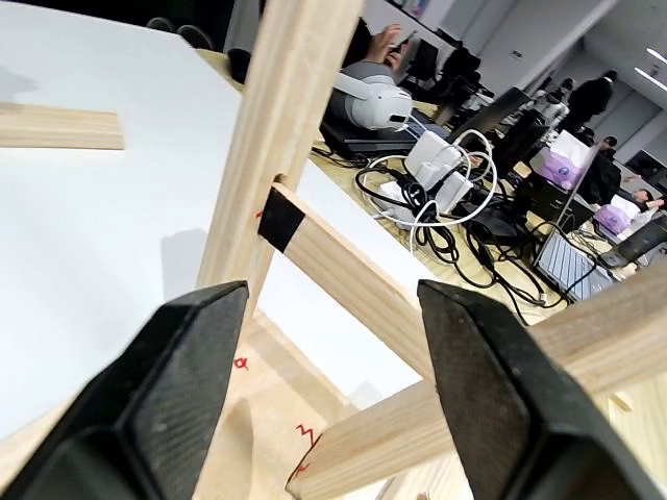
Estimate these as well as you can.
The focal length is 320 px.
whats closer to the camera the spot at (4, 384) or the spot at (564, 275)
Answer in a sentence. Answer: Pretty sure it's the spot at (4, 384).
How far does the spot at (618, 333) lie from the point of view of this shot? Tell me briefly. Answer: 3.9 inches from the camera.
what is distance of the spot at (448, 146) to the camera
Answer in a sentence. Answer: I'd estimate 21.3 inches.
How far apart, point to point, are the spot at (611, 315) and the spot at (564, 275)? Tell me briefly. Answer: 26.3 inches or so.
